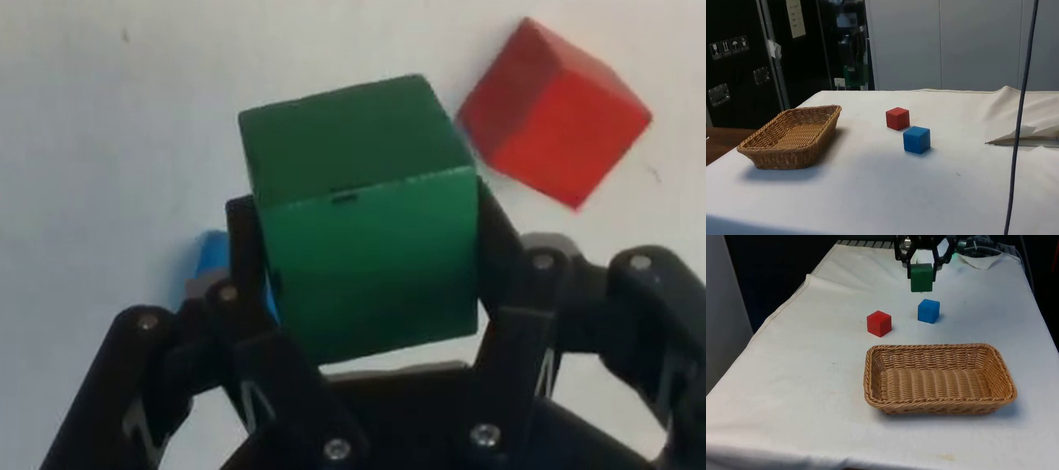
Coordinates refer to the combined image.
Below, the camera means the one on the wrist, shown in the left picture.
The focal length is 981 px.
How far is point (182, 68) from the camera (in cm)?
42.2
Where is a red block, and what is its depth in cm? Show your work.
Location: (553, 114)
Endpoints: (486, 71), (616, 163)
Size in the image = √((616 - 486)² + (163 - 71)²) = 159 px
Real size ≈ 6.8 cm
Distance from the camera = focal length · real size / size in the image = 981 · 6.8 / 159 = 42.0 cm
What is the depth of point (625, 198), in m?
0.482
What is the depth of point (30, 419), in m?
0.542
